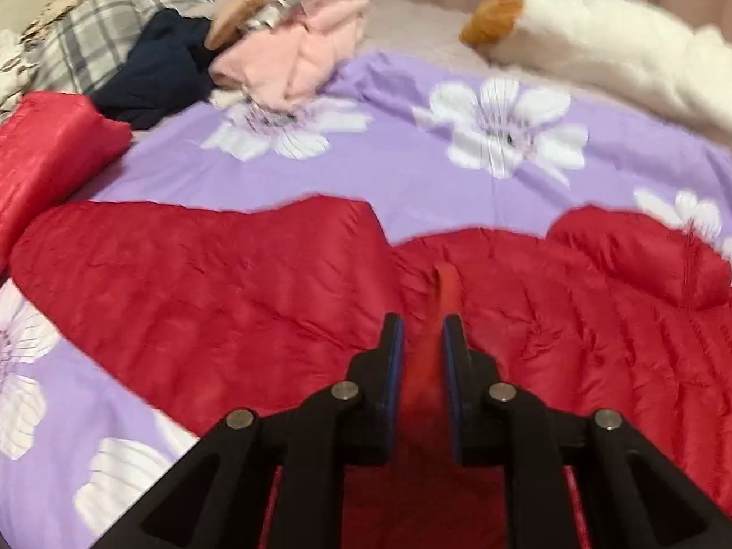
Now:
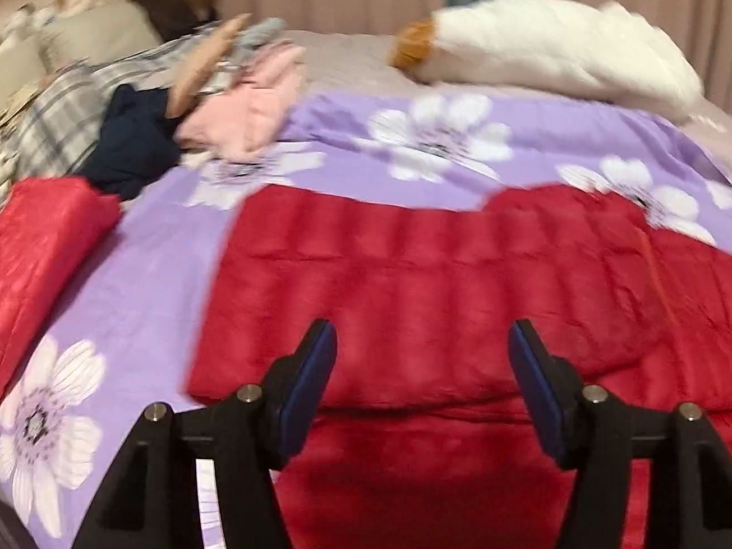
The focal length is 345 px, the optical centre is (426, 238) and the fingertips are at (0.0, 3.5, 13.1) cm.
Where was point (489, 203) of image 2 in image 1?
[565, 217]
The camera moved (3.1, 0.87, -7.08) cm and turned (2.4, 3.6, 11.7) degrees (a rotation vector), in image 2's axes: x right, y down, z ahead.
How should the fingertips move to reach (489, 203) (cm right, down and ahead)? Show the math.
In image 1: (565, 217)
Lens distortion: too large to triangulate
Estimated depth ≈ 33.1 cm
Right of the camera = (x - centre x) × depth / focal length = (489 - 426) × 33.1 / 345 = 6.0 cm
Down from the camera = (y - centre y) × depth / focal length = (203 - 238) × 33.1 / 345 = -3.4 cm
Offset = (right, down, depth) - fingertips = (6.0, -3.4, 33.1) - (0.0, 3.5, 13.1) = (6.0, -6.9, 20.0) cm
Between the fingers? no
